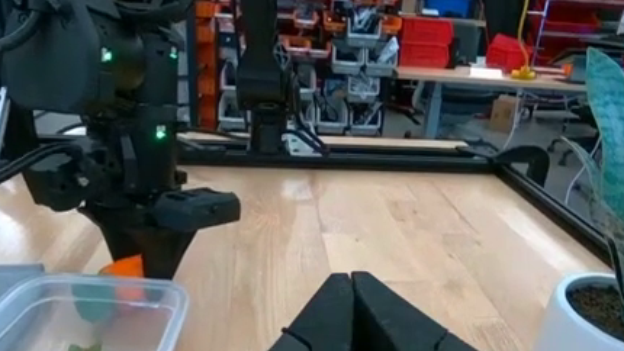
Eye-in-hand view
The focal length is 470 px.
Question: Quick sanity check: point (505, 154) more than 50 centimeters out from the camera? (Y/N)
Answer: Y

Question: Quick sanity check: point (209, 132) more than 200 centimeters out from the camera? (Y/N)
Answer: N

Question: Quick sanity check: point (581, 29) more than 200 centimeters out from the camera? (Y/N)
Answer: Y

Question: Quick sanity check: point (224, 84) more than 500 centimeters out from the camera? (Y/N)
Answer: N

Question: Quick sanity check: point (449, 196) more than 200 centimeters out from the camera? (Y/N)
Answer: N

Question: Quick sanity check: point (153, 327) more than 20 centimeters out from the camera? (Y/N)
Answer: Y

